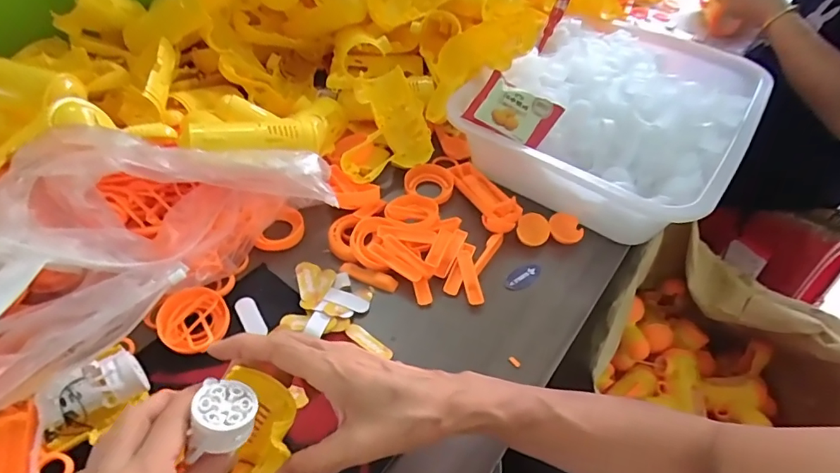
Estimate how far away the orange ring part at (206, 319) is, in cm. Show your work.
Edge pixels: (155, 320), (230, 320)
True size ≈ 6.6 cm
Apparent size = 230 − 155 = 75 px
Focal length ≈ 480 px
Distance from the camera = focal length × true size / apparent size = 480 × 6.6 / 75 = 42.2 cm
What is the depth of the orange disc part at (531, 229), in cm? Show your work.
Edge pixels: (515, 228), (550, 228)
True size ≈ 3.7 cm
Apparent size = 550 − 515 = 35 px
Distance from the camera = focal length × true size / apparent size = 480 × 3.7 / 35 = 50.7 cm
